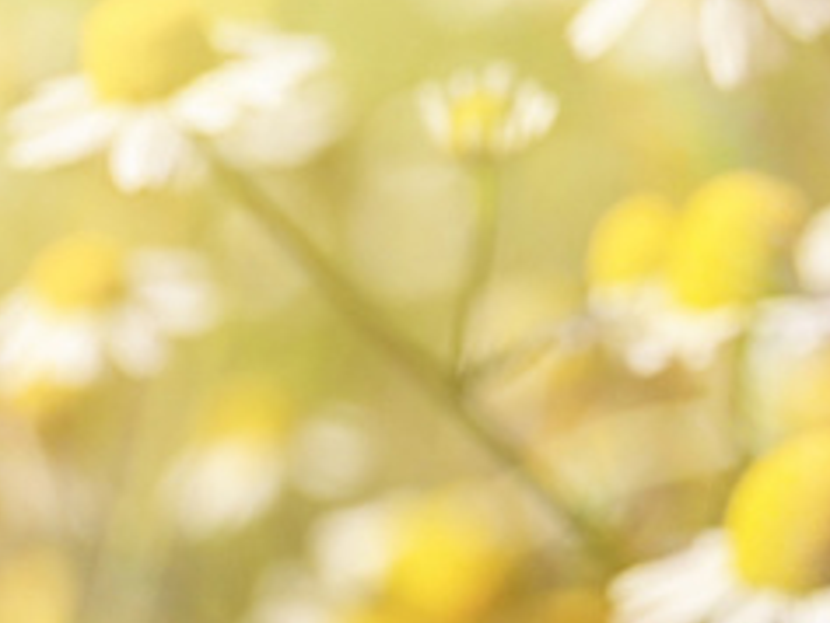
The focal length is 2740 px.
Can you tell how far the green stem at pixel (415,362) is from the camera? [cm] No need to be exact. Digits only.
19
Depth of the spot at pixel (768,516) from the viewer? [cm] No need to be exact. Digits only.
18
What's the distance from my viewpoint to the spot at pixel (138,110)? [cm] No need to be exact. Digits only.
21
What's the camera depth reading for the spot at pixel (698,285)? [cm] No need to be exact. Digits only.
21
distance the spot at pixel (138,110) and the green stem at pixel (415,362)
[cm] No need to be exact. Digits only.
3
